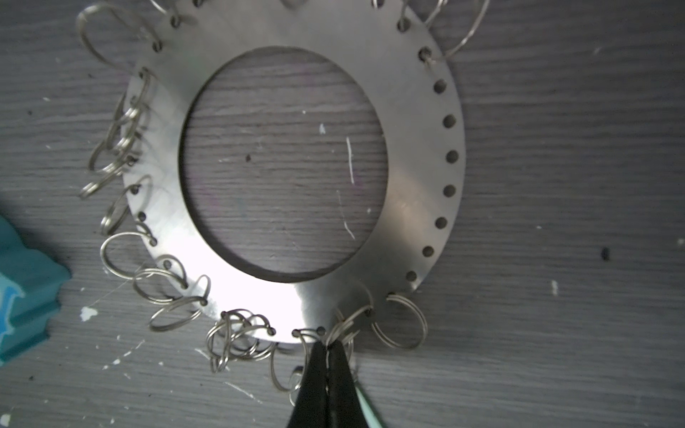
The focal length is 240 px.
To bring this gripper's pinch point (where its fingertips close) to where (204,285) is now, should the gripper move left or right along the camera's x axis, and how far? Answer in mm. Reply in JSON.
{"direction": "left", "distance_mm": 56}

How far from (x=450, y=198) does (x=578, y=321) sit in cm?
7.0

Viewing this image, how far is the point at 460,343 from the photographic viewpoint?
0.10 metres

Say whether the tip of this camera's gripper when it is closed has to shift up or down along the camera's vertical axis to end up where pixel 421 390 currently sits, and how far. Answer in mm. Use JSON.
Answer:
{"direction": "down", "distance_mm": 24}

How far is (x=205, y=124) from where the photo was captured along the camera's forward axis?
0.326 feet

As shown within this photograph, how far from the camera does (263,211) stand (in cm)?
10.3

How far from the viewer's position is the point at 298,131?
0.10 metres

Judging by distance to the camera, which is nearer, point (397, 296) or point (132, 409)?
point (397, 296)

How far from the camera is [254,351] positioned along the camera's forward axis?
0.12 m

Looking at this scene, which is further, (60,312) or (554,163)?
(60,312)

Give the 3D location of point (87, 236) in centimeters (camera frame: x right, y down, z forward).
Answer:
(-11.7, 0.9, 11.6)

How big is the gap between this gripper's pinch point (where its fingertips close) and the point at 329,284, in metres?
0.03

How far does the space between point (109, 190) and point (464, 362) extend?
0.17 metres

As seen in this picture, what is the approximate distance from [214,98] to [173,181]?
0.04m

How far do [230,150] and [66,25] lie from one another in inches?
3.31

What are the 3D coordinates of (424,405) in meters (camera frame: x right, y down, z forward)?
(0.045, 0.081, 0.109)

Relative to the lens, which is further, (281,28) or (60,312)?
(60,312)

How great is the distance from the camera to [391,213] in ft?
0.31

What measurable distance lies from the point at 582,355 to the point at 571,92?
0.314 ft

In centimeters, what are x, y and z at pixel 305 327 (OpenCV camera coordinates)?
(-1.0, 4.7, 10.8)

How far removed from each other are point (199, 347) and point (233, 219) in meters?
0.07

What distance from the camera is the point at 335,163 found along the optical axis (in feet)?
0.31

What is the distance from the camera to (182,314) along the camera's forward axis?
0.385 ft

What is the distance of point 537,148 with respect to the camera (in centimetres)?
8.6

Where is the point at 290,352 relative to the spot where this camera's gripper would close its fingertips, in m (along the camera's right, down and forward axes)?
(-0.016, 0.009, 0.019)
